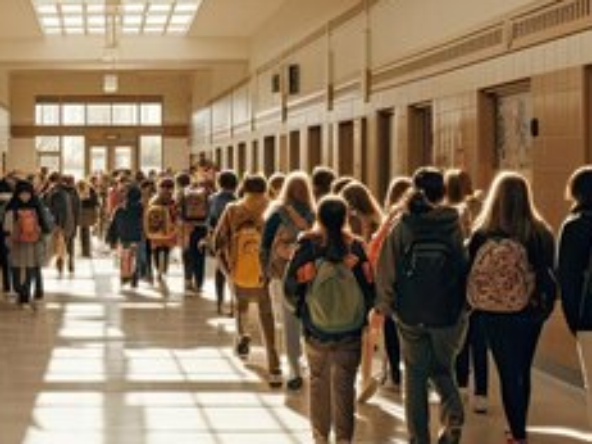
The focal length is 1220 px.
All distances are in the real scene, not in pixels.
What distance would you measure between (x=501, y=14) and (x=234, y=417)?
4266 mm

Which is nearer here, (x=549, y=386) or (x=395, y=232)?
(x=395, y=232)

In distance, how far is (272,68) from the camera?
71.1 ft

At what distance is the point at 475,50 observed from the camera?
419 inches

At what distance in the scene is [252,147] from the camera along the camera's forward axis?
24.6 meters

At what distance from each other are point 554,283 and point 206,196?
834 cm

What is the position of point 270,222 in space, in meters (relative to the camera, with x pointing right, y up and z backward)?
(-0.17, 0.00, -7.83)

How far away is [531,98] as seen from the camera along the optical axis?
9.52 metres

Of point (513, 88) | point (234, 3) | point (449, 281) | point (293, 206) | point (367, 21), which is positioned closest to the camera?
point (449, 281)

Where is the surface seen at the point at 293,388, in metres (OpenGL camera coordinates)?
(-0.03, -1.14, -8.54)

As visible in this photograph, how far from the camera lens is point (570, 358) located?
29.3 feet

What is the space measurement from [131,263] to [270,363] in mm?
7446

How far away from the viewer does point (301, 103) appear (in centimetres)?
1878

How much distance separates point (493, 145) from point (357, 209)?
271 centimetres

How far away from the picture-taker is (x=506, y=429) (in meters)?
7.24

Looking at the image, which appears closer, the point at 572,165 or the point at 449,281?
the point at 449,281

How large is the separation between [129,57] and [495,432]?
19459 millimetres

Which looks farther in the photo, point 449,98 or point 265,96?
point 265,96

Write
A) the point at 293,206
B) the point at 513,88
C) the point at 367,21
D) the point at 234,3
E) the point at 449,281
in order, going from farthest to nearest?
the point at 234,3
the point at 367,21
the point at 513,88
the point at 293,206
the point at 449,281

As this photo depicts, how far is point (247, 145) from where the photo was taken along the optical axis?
82.9 feet

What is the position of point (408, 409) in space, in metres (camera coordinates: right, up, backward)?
(0.56, -0.96, -6.51)

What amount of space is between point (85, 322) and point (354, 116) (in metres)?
4.82

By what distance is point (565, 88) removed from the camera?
28.8 ft
